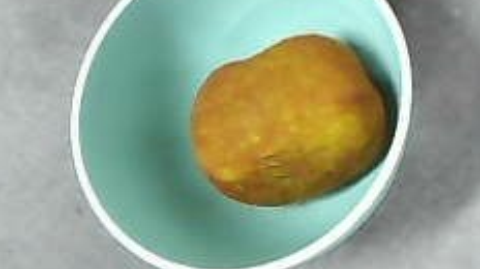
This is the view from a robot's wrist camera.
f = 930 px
Could you tell me whether the brown-green oval fruit would fit into a gap 4 cm wide? -> No
